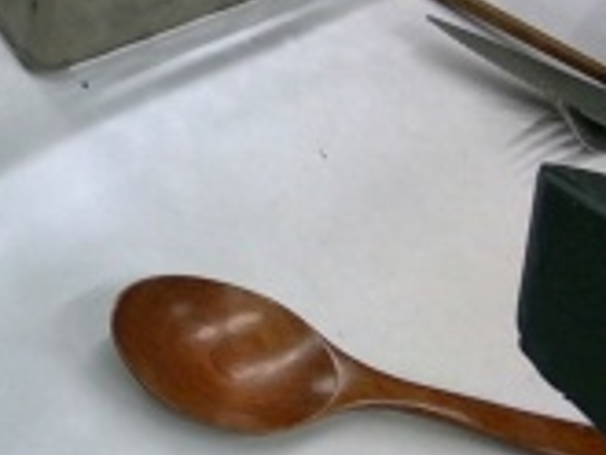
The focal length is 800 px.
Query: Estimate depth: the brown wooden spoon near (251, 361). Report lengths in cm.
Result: ~21 centimeters
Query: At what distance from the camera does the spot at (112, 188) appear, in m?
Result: ~0.24 meters
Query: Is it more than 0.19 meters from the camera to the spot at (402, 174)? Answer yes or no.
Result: Yes
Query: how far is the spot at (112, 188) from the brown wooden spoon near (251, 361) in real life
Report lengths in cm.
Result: ~7 centimeters
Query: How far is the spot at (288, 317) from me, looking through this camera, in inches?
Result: ~9 inches
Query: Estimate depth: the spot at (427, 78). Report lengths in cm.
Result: ~33 centimeters
